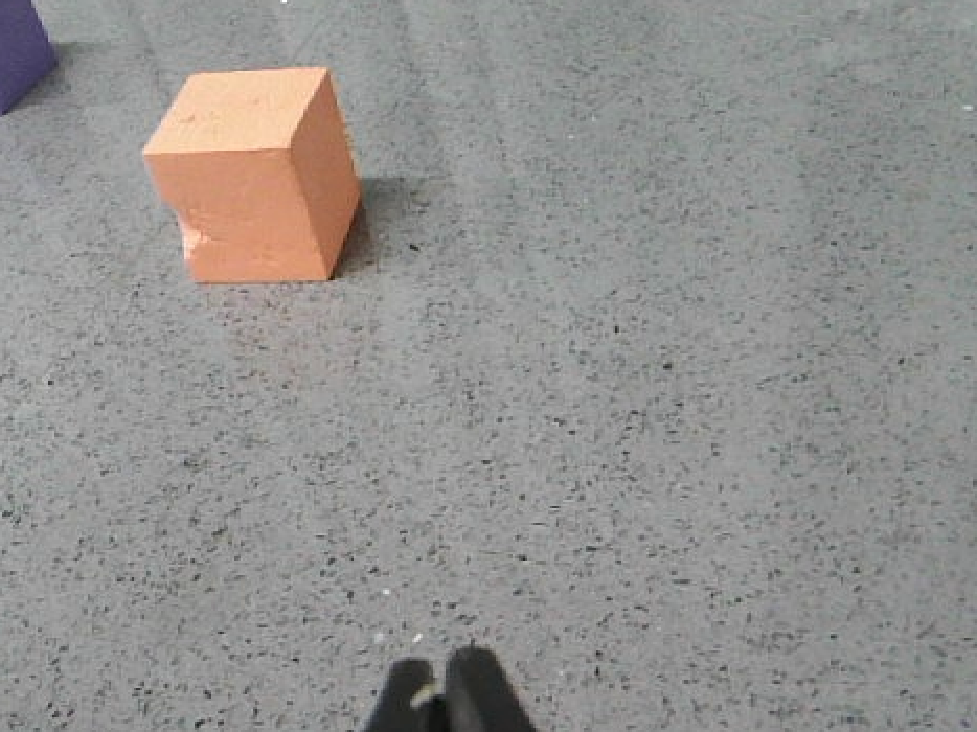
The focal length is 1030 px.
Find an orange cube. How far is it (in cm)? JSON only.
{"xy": [247, 157], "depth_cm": 38.2}
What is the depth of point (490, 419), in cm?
35.2
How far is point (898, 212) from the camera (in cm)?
39.3
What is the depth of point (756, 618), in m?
0.285
